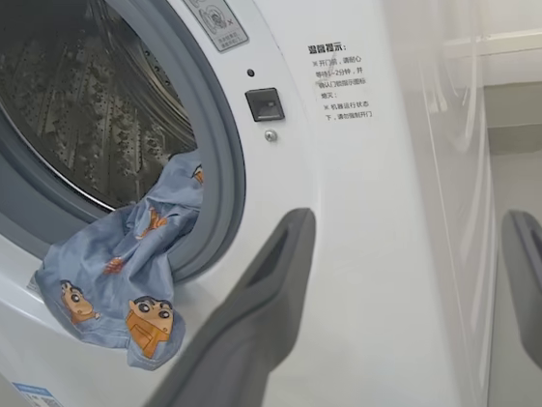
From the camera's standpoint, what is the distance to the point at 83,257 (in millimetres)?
469

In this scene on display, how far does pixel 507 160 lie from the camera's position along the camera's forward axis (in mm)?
892

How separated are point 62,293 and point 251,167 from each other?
24.0 cm

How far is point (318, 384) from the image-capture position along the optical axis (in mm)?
432

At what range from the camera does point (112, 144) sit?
58.1 centimetres

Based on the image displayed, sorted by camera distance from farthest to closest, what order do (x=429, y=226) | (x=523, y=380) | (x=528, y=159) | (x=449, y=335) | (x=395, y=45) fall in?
1. (x=528, y=159)
2. (x=523, y=380)
3. (x=449, y=335)
4. (x=429, y=226)
5. (x=395, y=45)

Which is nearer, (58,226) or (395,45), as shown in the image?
(395,45)

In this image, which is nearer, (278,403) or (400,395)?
(400,395)

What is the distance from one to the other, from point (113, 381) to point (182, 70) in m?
0.390

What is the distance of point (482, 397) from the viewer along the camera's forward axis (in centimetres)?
47.6

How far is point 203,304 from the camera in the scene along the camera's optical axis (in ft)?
1.480

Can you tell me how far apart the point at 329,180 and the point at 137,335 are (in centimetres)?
23.2

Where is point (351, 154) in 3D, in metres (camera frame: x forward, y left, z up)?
(0.276, -0.047, 0.028)

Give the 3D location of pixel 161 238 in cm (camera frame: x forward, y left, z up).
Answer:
(43.2, 8.7, -2.8)

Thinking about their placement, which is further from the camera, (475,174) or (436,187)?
(475,174)

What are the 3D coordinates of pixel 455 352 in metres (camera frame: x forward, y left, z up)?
(0.356, -0.142, -0.117)

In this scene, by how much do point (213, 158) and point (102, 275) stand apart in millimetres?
179

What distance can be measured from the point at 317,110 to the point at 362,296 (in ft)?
0.481

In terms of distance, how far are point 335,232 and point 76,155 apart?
1.209 ft

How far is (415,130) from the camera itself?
0.263 meters

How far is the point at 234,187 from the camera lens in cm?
36.0

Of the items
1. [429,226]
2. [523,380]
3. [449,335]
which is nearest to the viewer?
[429,226]

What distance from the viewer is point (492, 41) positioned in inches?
33.56
